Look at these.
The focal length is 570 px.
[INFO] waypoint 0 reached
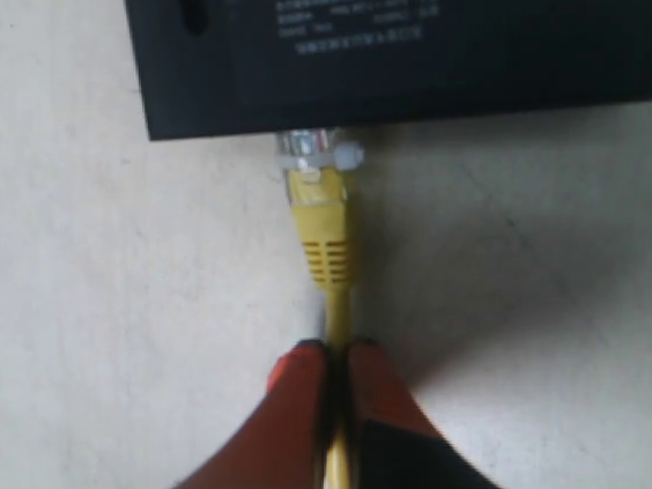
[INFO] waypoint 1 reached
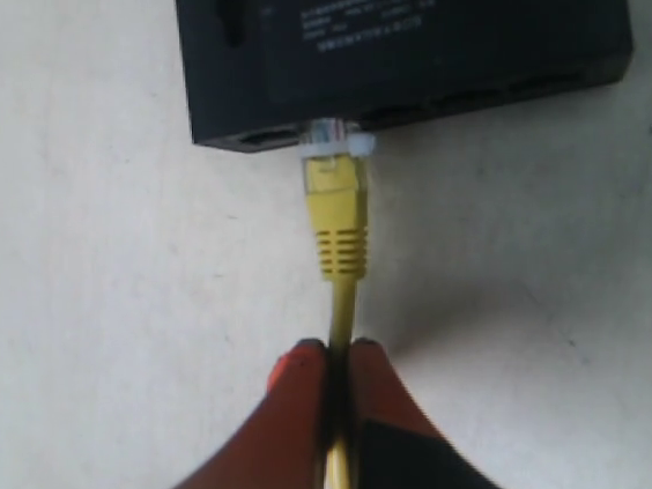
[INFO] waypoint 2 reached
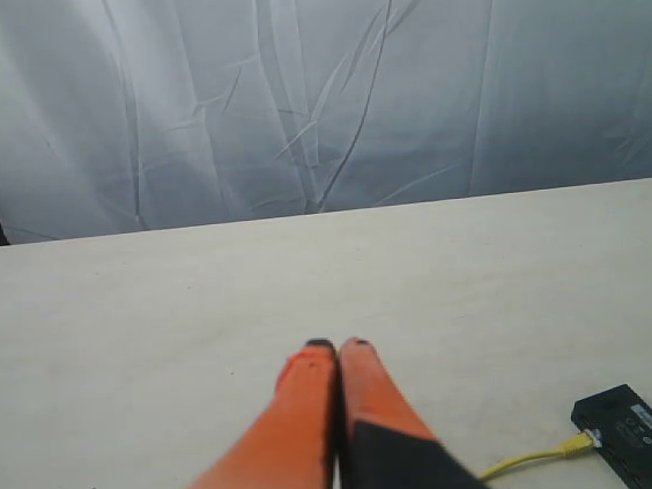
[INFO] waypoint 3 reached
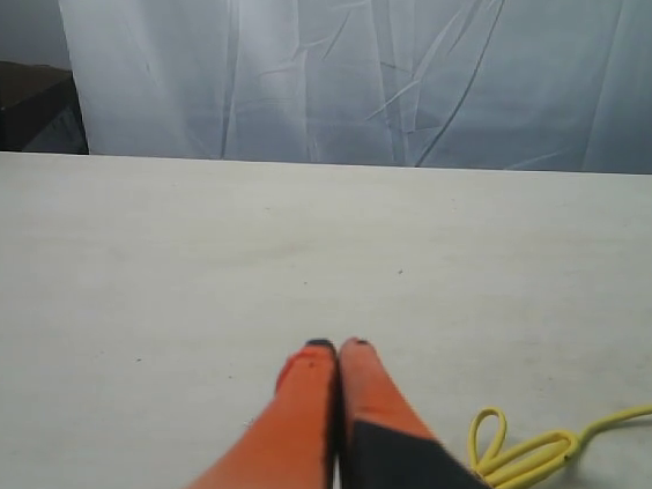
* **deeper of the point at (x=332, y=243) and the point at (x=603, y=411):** the point at (x=332, y=243)
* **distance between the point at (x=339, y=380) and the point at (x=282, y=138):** 75.3 centimeters
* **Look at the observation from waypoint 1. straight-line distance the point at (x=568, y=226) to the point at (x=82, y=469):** 15.2 centimeters
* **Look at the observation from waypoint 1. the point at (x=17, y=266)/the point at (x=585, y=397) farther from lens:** the point at (x=17, y=266)
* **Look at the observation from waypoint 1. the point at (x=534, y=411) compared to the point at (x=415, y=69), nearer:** the point at (x=415, y=69)
